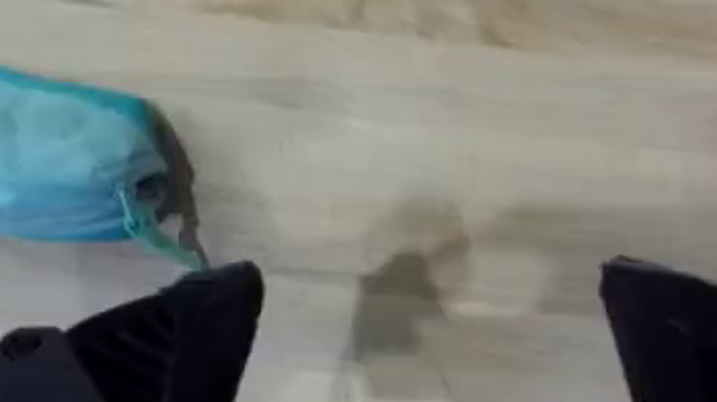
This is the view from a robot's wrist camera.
distance camera to the spot at pixel x=401, y=171 (mm)	397
distance camera to the spot at pixel x=570, y=60 (mm)	390
distance camera to the spot at pixel x=428, y=306 (mm)	389
distance camera to the spot at pixel x=313, y=355 (mm)	395
